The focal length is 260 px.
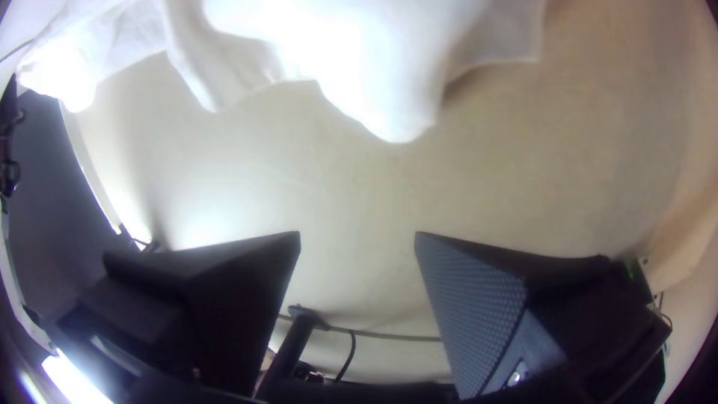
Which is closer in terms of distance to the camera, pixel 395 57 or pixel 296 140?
pixel 395 57

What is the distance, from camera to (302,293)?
265 mm

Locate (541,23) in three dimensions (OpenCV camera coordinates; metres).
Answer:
(0.088, -0.072, 0.085)

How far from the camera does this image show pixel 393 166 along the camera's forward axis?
0.492 feet

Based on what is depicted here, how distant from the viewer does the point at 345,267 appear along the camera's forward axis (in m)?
0.213

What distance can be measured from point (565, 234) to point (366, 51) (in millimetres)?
177

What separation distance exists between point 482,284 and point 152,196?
411 millimetres

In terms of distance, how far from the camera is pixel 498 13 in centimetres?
9.1

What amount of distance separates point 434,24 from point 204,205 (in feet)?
0.871

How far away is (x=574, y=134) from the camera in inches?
4.13

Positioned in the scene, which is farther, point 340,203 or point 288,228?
point 288,228

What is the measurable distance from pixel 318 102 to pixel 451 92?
7.3 cm

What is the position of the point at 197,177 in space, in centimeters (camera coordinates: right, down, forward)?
(-16.1, 0.6, 21.7)

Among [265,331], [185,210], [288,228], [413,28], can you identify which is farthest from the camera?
[185,210]

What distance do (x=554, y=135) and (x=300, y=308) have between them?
320 mm

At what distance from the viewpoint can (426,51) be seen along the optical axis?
0.339ft

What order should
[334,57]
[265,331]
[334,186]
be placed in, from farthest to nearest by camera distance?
[334,186]
[334,57]
[265,331]

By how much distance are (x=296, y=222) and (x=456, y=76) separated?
15.8cm

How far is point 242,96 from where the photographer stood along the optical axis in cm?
15.4

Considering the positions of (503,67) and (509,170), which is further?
(509,170)

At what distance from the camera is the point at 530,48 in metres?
0.094

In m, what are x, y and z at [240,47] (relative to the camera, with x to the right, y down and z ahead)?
(-0.075, -0.078, 0.135)

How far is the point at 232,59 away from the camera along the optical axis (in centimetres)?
14.1
